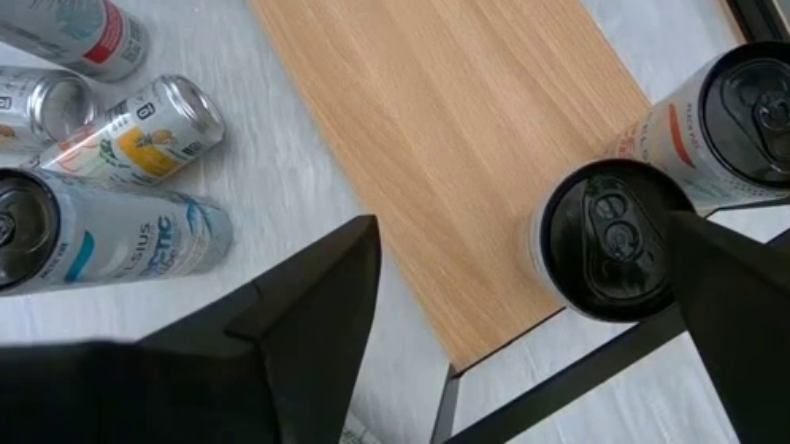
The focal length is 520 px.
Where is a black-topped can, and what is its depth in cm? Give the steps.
Location: (746, 135)
Edge pixels: (693, 76), (788, 196)
Apparent size = √((788 − 693)² + (196 − 76)²) = 153 px
Physical size ≈ 5.1 cm
Depth = focal length × physical size ÷ apparent size = 520 × 5.1 ÷ 153 = 17.3 cm
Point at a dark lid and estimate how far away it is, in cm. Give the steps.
Location: (611, 205)
Edge pixels: (594, 316), (629, 160)
Apparent size = √((629 − 594)² + (316 − 160)²) = 160 px
Physical size ≈ 5.3 cm
Depth = focal length × physical size ÷ apparent size = 520 × 5.3 ÷ 160 = 17.2 cm
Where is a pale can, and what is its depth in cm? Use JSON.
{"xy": [65, 230], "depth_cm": 22.2}
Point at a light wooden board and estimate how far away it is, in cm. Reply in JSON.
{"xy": [460, 76], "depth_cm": 34.4}
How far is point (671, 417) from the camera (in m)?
0.345
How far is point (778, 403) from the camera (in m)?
0.073
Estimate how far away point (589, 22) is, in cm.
34.8
